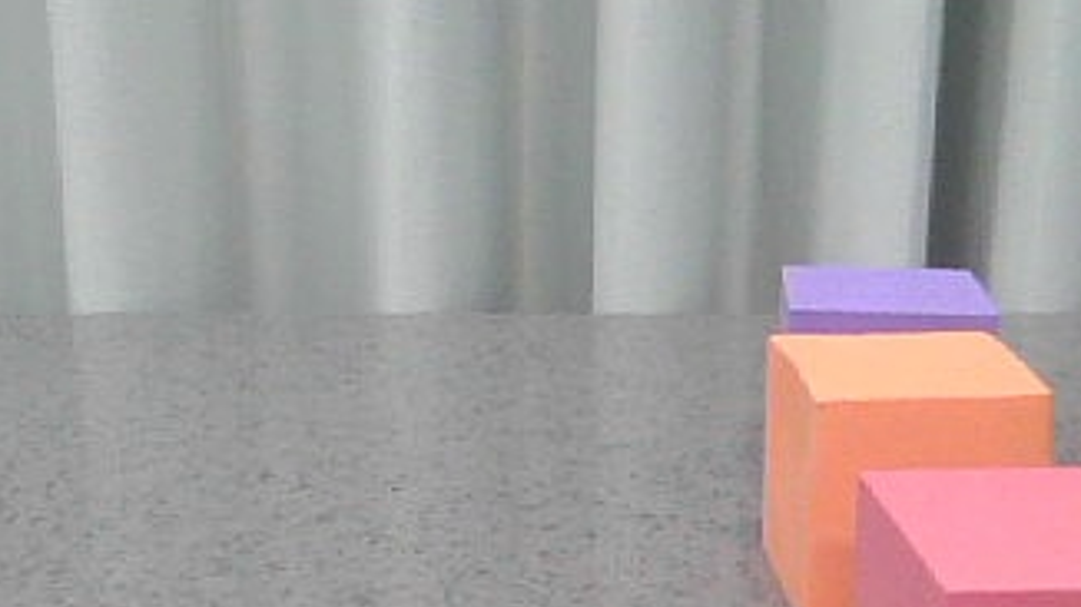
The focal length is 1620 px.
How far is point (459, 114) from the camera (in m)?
0.703
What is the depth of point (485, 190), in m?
0.721
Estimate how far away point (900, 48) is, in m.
0.688
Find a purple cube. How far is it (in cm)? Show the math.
Pixel: (820, 296)
Edges: (784, 300), (993, 300)
Apparent span = 993 - 784 = 209 px
Physical span ≈ 6.3 cm
Depth = focal length · physical span / apparent span = 1620 · 6.3 / 209 = 48.8 cm
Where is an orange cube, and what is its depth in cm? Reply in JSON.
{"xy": [887, 399], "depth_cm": 38.5}
